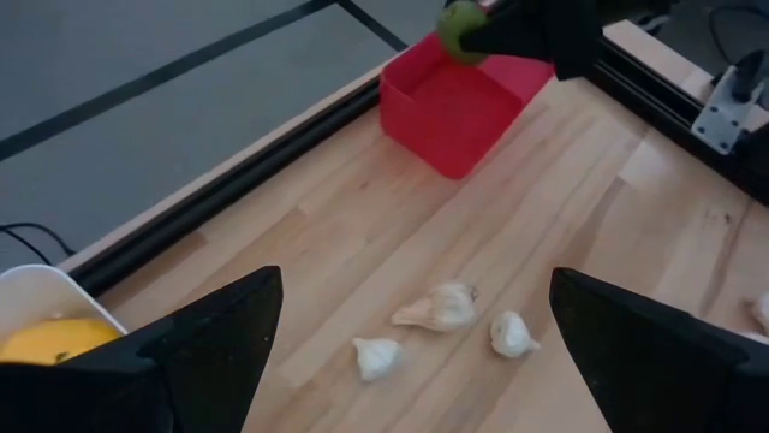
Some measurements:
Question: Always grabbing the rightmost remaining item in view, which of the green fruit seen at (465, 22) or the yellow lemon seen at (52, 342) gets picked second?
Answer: The yellow lemon

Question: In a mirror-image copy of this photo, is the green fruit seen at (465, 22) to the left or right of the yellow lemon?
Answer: Left

